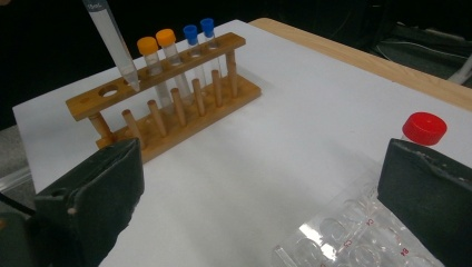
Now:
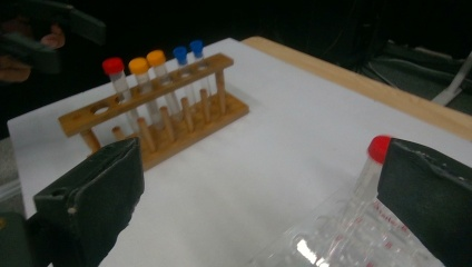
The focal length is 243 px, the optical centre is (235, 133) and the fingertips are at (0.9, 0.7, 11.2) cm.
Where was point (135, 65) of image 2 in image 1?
[143, 44]
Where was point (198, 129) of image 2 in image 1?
[210, 113]
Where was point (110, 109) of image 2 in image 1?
[119, 92]
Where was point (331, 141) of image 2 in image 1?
[349, 124]
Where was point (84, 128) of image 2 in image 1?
[92, 111]
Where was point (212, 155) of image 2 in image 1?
[224, 139]
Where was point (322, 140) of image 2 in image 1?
[339, 123]
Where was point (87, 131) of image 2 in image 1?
[96, 115]
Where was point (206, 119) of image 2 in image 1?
[217, 102]
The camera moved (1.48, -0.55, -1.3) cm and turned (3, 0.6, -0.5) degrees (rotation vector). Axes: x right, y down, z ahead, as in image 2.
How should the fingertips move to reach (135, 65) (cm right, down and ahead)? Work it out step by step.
Match in image 1: (143, 44)
Lens distortion: small
Without the rotation = (143, 44) rotated by (-3, -0.6, 0.5) degrees = (142, 57)
Parallax in y = 57 - 65 = -8 px, too small to triangulate
Estimated depth ≈ 28.2 cm
Right of the camera = (x - centre x) × depth / focal length = (135 - 235) × 28.2 / 243 = -11.6 cm
Down from the camera = (y - centre y) × depth / focal length = (65 - 133) × 28.2 / 243 = -7.9 cm
From the fingertips = (right, down, depth) - fingertips = (-11.6, -7.9, 28.2) - (0.9, 0.7, 11.2) = (-12.5, -8.6, 17.0) cm
Between the fingers? no
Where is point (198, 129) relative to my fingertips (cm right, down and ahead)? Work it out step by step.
Match in image 1: (210, 113)
Lens distortion: small, but the point shifts too little to triangulate reliably
Estimated depth ≈ 35.8 cm
Right of the camera = (x - centre x) × depth / focal length = (198 - 235) × 35.8 / 243 = -5.5 cm
Down from the camera = (y - centre y) × depth / focal length = (129 - 133) × 35.8 / 243 = -0.6 cm
From the fingertips = (right, down, depth) - fingertips = (-5.5, -0.6, 35.8) - (0.9, 0.7, 11.2) = (-6.4, -1.3, 24.6) cm
Between the fingers? no
